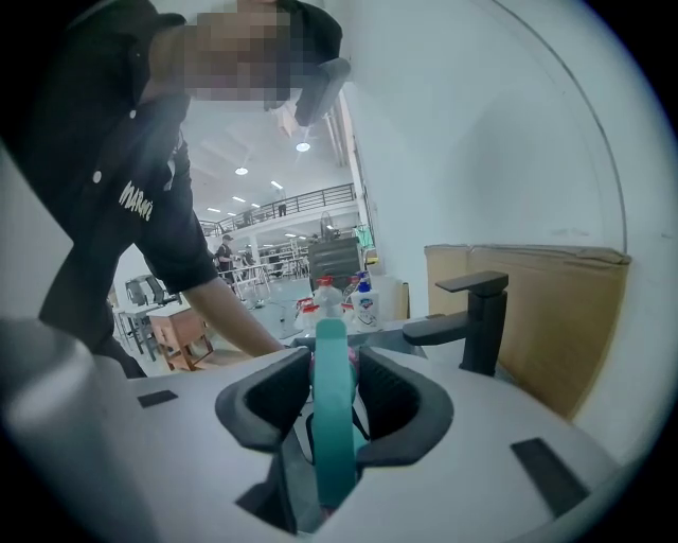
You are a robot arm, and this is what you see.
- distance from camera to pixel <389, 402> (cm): 7
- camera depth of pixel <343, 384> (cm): 7
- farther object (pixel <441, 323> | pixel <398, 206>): pixel <398, 206>
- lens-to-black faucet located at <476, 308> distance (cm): 18
